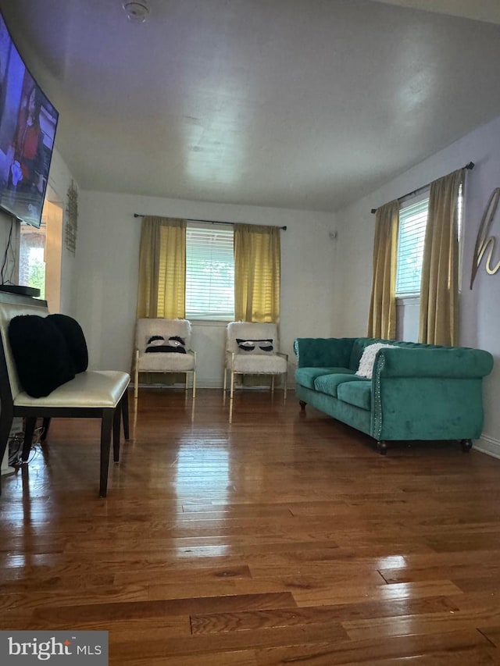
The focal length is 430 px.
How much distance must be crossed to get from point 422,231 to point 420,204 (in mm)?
269

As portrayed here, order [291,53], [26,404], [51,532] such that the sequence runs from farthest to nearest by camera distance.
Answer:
[291,53], [26,404], [51,532]

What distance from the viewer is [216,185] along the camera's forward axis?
5031mm

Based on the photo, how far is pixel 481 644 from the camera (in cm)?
116

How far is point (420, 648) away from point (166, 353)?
4.13 meters

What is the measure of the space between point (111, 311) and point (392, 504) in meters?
4.41

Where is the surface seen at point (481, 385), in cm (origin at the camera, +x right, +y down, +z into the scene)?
(168, 38, 313)

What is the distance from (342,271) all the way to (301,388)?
2.18 metres

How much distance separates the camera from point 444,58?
252 cm

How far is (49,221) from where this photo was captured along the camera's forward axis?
15.0 feet

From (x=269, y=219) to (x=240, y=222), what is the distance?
0.41 meters

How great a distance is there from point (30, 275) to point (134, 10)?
495 cm

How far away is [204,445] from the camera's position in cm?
302

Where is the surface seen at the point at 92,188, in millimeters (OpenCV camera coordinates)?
(-1961, -1800, 5395)

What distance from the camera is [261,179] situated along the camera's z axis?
4.75 m

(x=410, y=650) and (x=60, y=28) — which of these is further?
(x=60, y=28)

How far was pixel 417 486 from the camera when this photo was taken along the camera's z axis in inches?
93.8

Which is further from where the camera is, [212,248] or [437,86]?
[212,248]

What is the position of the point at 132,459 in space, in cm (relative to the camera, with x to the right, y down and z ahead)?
(-72, 77, 264)

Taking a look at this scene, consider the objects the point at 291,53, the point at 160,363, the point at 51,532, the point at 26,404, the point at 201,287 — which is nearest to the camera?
the point at 51,532

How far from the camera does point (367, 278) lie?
16.9ft

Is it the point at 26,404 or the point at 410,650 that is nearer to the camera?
the point at 410,650

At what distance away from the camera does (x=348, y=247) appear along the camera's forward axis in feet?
18.6
